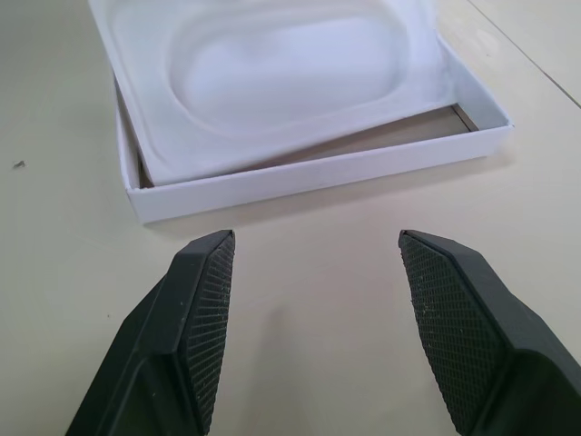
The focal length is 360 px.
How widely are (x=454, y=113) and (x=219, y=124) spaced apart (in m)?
0.132

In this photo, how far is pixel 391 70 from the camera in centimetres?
19.1

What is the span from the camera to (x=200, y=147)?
15.1 centimetres

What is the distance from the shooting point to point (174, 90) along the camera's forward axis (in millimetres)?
155

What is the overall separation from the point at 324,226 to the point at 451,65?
0.125m

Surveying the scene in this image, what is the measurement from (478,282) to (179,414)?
60mm

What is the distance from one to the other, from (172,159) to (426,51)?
15.1 centimetres

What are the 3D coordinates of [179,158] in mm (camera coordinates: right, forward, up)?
(-44, 148, 24)

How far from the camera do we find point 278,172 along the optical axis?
0.145 metres

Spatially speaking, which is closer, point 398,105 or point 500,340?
point 500,340

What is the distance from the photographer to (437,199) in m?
0.167

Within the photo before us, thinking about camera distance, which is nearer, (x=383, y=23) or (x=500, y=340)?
(x=500, y=340)

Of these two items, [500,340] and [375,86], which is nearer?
[500,340]

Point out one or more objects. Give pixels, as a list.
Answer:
- flat white insert [271,73]

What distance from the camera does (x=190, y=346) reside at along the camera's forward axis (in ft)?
0.199

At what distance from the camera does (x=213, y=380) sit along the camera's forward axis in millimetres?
75

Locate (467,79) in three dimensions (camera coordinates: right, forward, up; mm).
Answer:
(98, 191, 74)

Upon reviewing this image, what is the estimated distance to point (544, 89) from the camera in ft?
0.722
